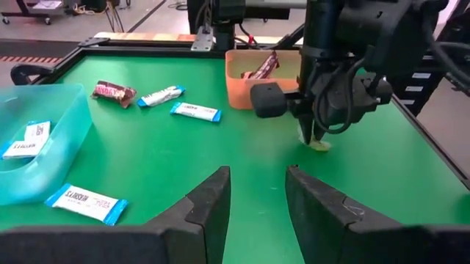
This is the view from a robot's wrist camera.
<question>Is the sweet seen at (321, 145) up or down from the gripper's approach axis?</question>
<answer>down</answer>
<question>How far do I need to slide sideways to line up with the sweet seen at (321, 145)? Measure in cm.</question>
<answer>11.9 cm right</answer>
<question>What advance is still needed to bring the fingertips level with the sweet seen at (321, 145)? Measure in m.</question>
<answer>0.242 m</answer>
